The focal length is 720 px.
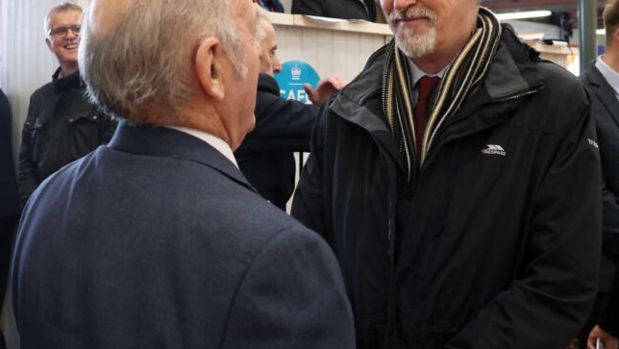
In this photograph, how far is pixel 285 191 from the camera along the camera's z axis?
303 cm

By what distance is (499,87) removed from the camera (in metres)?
1.52

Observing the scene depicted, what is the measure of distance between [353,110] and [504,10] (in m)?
17.4

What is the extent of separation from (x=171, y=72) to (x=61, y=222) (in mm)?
263

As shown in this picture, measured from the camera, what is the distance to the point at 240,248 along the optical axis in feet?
2.78

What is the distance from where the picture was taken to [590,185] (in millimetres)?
1499

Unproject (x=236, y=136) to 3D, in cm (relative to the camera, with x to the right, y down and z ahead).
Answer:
(-11, -6, 106)

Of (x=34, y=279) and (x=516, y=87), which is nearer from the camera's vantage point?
(x=34, y=279)

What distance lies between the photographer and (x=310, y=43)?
4.09m

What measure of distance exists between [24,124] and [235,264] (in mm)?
3160

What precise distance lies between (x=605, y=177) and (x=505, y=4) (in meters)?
15.7

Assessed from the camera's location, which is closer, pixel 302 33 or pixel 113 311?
pixel 113 311

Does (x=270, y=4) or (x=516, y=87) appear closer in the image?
(x=516, y=87)

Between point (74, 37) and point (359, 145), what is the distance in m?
2.17

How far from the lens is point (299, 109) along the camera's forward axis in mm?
2793

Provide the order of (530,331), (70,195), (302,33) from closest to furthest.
1. (70,195)
2. (530,331)
3. (302,33)

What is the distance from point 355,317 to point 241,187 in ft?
2.54

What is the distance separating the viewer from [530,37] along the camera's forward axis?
5862 millimetres

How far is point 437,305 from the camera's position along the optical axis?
5.00 feet

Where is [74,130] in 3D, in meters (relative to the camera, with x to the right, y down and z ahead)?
(-1.11, -0.21, 3.41)

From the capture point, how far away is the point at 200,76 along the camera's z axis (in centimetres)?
94

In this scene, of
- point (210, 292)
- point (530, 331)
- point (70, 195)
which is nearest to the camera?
point (210, 292)

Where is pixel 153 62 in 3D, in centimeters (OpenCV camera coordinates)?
(-20, -15, 93)
